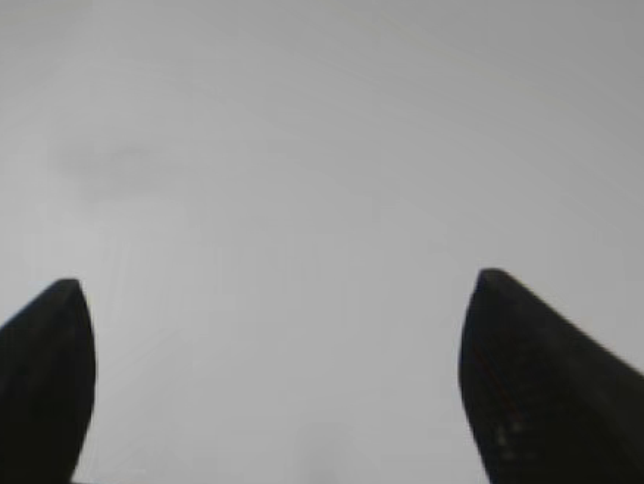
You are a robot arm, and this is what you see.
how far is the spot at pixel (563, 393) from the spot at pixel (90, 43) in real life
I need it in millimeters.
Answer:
~307 mm
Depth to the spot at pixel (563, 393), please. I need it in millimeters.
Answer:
The depth is 90 mm.
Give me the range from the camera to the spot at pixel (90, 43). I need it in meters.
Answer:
Approximately 0.338 m.
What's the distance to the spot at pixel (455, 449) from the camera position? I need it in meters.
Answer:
The depth is 0.301 m.
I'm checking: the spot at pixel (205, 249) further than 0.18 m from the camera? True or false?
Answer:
true
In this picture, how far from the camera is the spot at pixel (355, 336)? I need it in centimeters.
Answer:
That's 31.1 cm.
